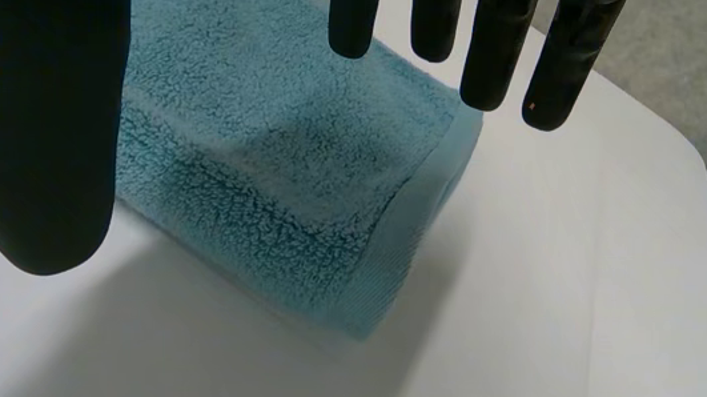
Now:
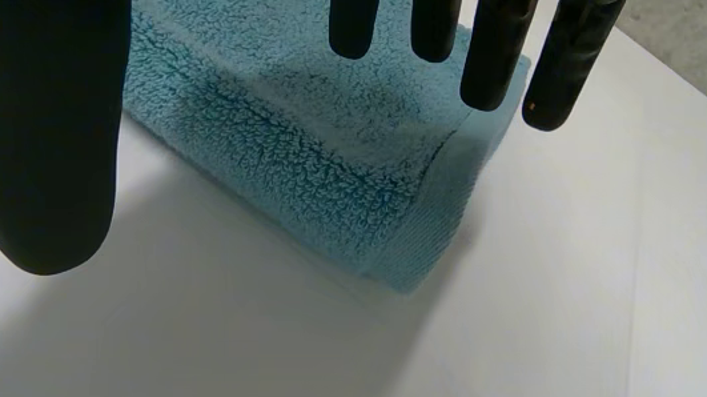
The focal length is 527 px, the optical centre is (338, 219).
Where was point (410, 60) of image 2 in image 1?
[367, 109]
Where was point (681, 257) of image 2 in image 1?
[640, 285]
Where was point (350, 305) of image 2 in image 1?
[316, 358]
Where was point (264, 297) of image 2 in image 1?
[231, 356]
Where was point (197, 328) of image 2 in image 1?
[167, 391]
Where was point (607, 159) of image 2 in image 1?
[568, 191]
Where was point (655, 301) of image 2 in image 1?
[616, 331]
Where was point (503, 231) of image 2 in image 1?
[466, 272]
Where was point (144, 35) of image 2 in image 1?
hidden
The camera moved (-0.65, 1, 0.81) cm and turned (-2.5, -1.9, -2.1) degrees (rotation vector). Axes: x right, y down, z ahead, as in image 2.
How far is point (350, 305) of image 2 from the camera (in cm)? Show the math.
In image 1: (316, 358)
Lens distortion: small
Without the rotation = (316, 358) rotated by (2.5, 1.9, 2.1) degrees = (329, 333)
Shift in y = 333 - 305 = 28 px
Pixels from centre = 333 - 219 = 114 px
Depth = (focal length * move down - pixels from centre * move ahead) / shift = (527 * 1 - 114 * 0.81) / 28 = (527 - 92.34) / 28 = 434.66 / 28 = 15.5 cm
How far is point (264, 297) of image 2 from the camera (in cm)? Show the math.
In image 1: (231, 356)
Lens distortion: small
Without the rotation = (231, 356) rotated by (2.5, 1.9, 2.1) degrees = (246, 327)
Shift in y = 327 - 297 = 30 px
Pixels from centre = 327 - 219 = 108 px
Depth = (focal length * move down - pixels from centre * move ahead) / shift = (527 * 1 - 108 * 0.81) / 30 = (527 - 87.48) / 30 = 439.52 / 30 = 14.7 cm
